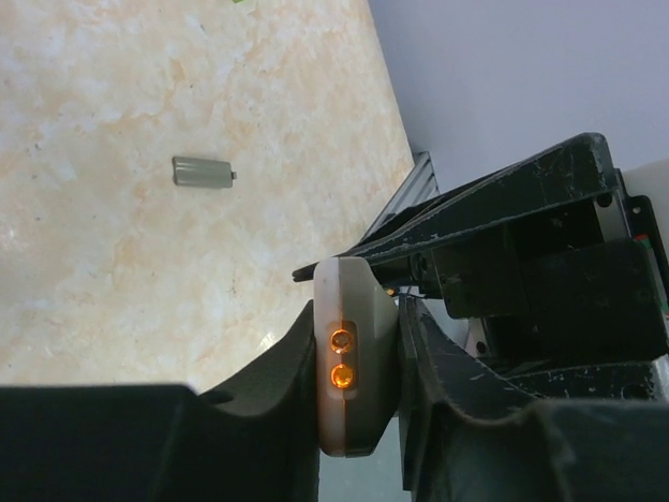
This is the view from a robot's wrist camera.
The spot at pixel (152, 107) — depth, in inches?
14.7 in.
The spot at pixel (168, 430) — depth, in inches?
1.3 in.
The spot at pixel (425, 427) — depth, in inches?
3.6 in.
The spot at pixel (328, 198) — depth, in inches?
22.8 in.
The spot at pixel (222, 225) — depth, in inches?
16.9 in.
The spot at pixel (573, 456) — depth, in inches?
1.5 in.
